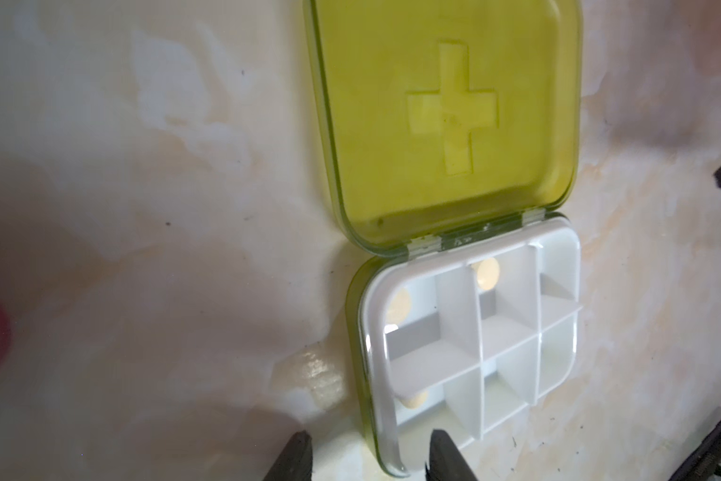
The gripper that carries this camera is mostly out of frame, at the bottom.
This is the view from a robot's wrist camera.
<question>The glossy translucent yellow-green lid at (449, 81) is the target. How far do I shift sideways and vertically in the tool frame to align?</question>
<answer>Move the gripper 26 millimetres right and 94 millimetres up.</answer>
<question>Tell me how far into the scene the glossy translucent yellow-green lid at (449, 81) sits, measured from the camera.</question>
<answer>Maybe 98 millimetres.</answer>
